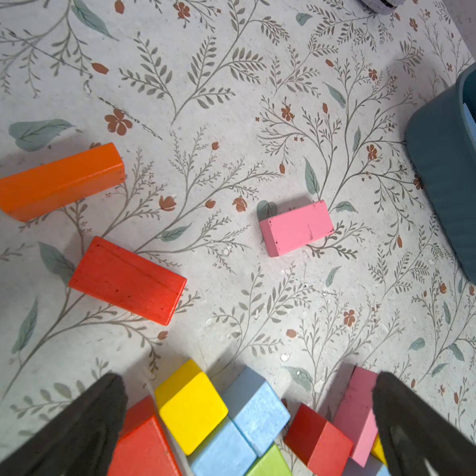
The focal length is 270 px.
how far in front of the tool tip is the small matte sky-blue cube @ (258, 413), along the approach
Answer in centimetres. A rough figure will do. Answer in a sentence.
The approach-axis offset between the TCP and the small matte sky-blue cube @ (258, 413) is 4 centimetres.

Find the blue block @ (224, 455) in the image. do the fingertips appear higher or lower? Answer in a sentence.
In the image, the fingertips appear higher than the blue block @ (224, 455).

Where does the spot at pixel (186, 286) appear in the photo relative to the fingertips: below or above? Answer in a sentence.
In the photo, the spot at pixel (186, 286) is above the fingertips.

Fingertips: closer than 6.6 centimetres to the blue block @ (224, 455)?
No.

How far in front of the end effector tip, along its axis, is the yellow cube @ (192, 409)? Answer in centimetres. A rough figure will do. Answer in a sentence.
Measured along the approach axis, the fingertips are short of the yellow cube @ (192, 409) by 3 centimetres.

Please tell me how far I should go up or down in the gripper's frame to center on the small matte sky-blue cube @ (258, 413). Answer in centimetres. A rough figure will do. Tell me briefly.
Shift 8 centimetres down.

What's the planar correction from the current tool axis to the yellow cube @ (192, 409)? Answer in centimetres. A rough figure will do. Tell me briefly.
Shift 4 centimetres to the left and 6 centimetres down.

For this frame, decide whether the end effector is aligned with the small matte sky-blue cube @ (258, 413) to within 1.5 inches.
No.

